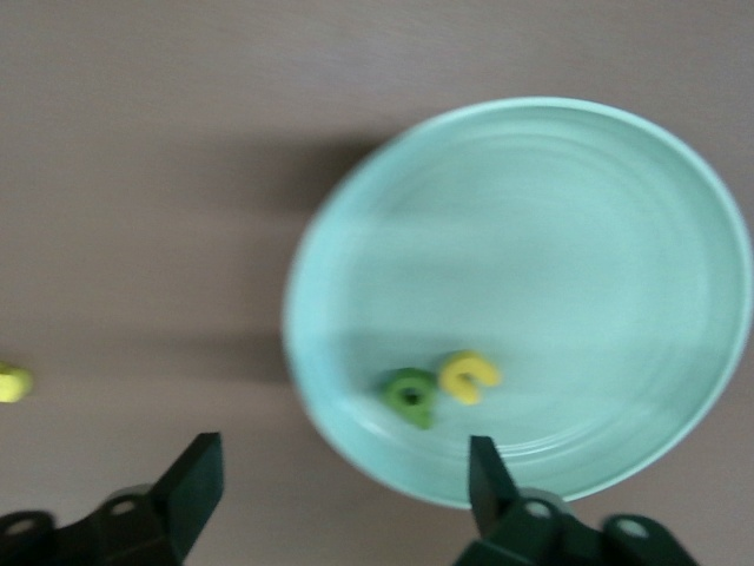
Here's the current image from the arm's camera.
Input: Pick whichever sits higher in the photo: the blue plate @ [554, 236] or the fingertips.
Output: The blue plate @ [554, 236].
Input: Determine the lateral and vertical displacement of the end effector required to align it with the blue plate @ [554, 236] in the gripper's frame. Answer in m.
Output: Right: 0.089 m; up: 0.076 m.
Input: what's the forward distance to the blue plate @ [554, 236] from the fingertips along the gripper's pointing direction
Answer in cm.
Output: Approximately 4.6 cm.
